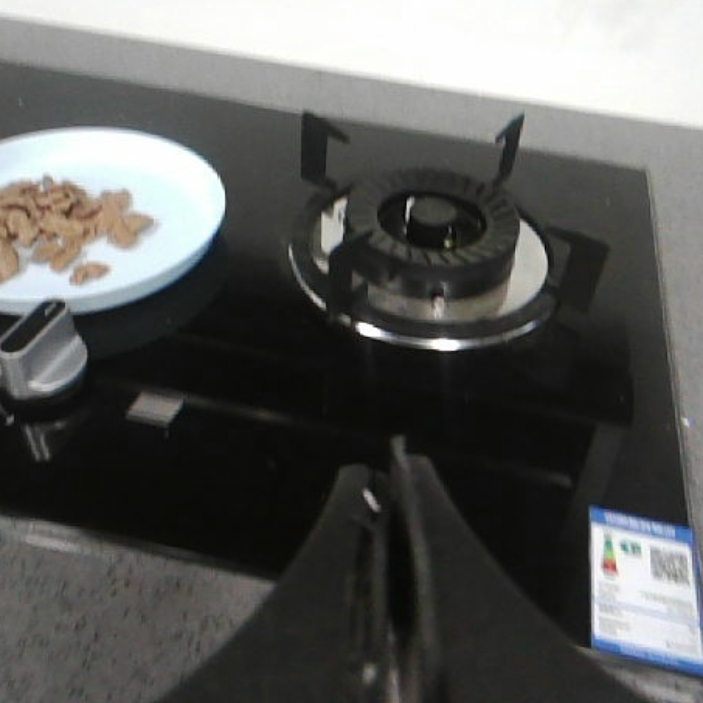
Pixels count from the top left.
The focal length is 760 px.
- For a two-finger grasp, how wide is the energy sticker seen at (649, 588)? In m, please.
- 0.047 m
